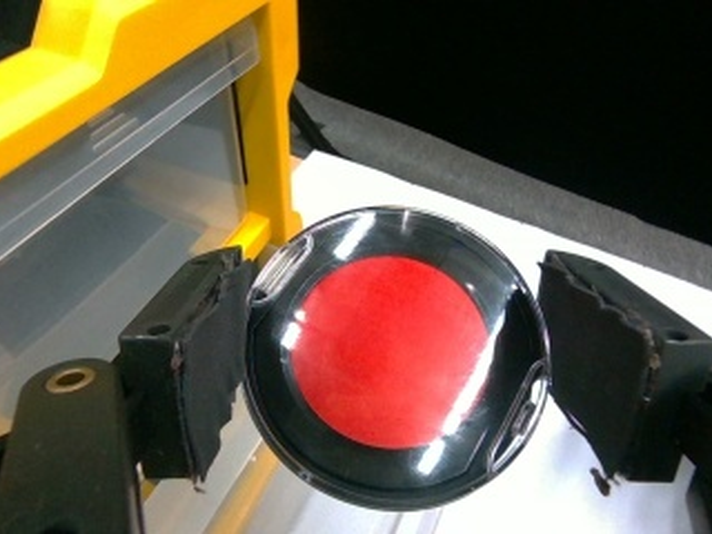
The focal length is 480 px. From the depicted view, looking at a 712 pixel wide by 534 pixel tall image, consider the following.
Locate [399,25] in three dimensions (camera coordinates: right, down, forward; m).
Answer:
(0.129, -0.725, 1.448)

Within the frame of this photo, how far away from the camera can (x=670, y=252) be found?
141.5 cm

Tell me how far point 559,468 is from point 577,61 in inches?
48.88

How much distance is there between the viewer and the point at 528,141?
1495 mm

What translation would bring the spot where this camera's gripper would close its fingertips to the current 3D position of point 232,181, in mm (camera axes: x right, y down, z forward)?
(-52, -38, 60)

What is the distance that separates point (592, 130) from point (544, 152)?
5.98 inches

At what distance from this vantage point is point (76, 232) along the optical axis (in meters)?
0.125

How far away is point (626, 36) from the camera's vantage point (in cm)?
119.6

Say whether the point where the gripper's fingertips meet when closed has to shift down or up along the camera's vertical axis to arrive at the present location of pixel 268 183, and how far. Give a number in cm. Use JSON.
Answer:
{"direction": "up", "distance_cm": 3.9}

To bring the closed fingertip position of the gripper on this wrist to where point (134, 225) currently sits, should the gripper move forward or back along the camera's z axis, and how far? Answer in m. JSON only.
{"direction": "forward", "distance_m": 0.028}

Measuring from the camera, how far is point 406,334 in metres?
0.086

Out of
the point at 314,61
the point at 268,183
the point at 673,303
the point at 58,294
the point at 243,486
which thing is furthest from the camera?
the point at 314,61

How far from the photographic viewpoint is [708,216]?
1398mm

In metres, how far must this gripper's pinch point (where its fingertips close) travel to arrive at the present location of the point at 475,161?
1.579

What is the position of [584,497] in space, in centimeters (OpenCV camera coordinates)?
(16.0, 16.2, 34.0)

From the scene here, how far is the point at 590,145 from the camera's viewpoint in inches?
55.68

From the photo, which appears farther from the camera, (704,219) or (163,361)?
(704,219)

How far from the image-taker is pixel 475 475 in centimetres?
7.9

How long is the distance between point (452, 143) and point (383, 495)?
64.71 inches

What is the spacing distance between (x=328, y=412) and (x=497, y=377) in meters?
0.030

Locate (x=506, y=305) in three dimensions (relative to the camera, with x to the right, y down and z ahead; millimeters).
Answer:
(28, 7, 90)

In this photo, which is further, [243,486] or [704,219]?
[704,219]

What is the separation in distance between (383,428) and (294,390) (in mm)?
16

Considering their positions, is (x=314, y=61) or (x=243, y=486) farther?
(x=314, y=61)

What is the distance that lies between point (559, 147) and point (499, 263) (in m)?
1.534

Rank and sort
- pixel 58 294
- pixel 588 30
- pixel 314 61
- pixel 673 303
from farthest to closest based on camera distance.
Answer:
pixel 314 61, pixel 588 30, pixel 673 303, pixel 58 294

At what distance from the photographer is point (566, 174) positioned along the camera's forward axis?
4.950 feet
